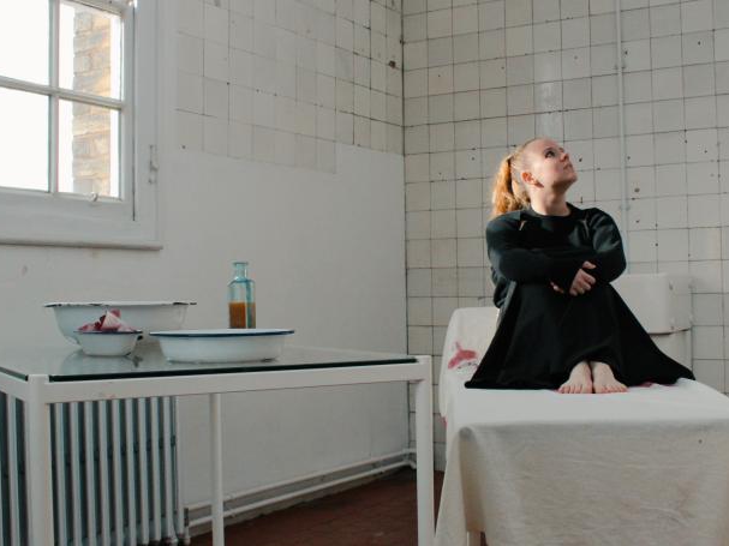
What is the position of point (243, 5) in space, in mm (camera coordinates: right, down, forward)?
(-456, -1009, 3197)

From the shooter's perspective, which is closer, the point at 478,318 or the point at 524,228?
the point at 524,228

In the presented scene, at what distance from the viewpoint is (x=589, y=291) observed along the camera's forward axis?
80.7 inches

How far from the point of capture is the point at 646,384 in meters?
1.99

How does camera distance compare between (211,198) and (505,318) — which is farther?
(211,198)

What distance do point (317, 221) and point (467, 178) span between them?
775 mm

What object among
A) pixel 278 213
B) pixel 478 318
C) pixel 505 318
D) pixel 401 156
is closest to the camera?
pixel 505 318

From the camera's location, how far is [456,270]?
3.83 m

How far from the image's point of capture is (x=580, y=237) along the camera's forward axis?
7.27 ft

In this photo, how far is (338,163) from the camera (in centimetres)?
360

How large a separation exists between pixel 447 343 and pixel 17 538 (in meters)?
1.35

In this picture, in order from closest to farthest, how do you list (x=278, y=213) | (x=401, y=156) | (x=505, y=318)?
(x=505, y=318) < (x=278, y=213) < (x=401, y=156)

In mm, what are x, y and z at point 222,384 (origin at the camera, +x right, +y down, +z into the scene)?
(-242, 192, 1456)

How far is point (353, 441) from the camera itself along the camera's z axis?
363cm

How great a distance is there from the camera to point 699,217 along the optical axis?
3.32 meters

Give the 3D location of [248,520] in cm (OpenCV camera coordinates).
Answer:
(-43, 91, 312)

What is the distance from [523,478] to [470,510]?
0.12 m

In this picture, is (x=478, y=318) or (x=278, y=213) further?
(x=278, y=213)

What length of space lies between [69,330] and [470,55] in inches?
98.2

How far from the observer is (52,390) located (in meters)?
1.32

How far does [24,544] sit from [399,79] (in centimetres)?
259

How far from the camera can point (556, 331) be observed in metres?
2.02

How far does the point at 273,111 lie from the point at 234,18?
37 cm
